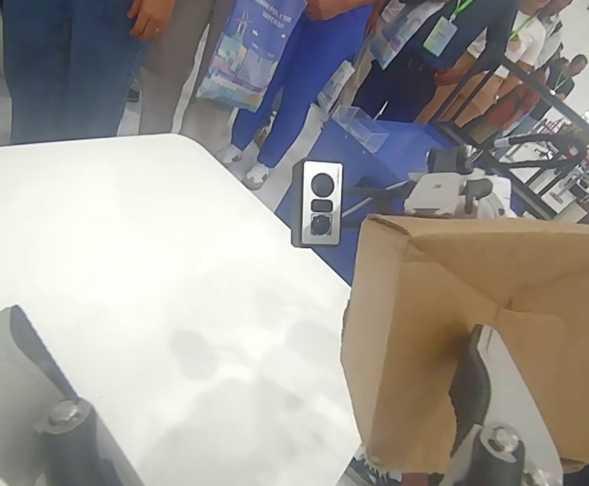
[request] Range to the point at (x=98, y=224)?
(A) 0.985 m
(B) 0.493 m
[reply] (B) 0.493 m
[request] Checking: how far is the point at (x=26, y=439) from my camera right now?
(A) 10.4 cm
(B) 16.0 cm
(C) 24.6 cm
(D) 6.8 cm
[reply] (D) 6.8 cm
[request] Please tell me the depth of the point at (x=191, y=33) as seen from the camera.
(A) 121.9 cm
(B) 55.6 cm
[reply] (A) 121.9 cm
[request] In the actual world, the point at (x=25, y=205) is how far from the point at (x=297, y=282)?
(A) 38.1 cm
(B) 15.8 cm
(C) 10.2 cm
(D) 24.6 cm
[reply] (A) 38.1 cm
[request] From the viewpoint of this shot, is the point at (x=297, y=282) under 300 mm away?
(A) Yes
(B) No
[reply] (B) No
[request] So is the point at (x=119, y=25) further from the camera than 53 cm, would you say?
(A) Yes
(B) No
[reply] (A) Yes
